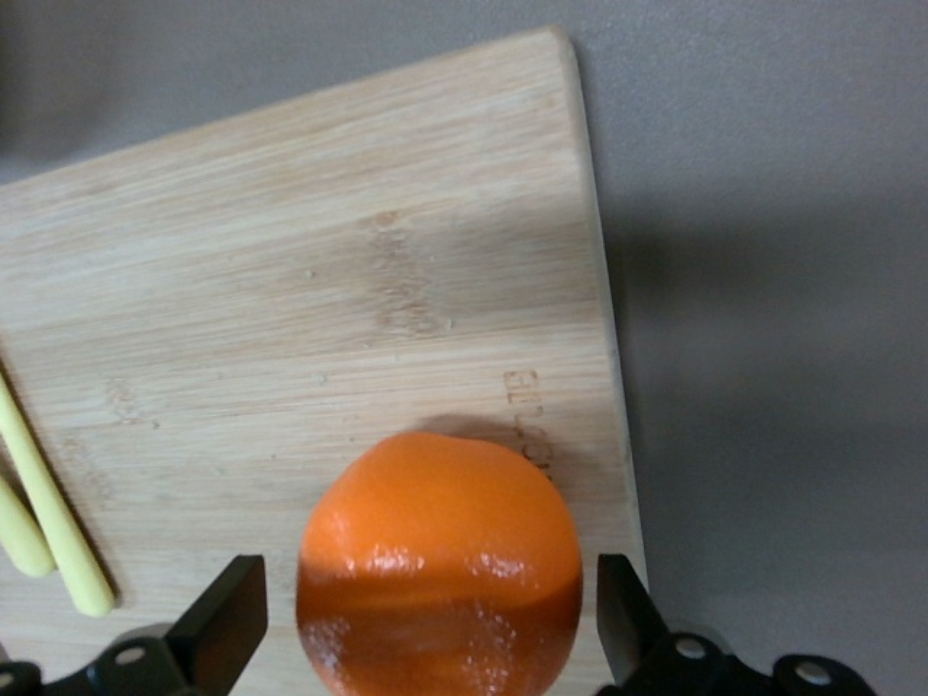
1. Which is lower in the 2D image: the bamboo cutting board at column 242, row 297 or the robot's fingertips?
the robot's fingertips
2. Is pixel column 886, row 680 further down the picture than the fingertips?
yes
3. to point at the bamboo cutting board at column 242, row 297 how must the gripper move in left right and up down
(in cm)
left: 6.1 cm, then up: 7.9 cm
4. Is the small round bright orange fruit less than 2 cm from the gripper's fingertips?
no
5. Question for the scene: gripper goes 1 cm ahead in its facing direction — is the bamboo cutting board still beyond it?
yes
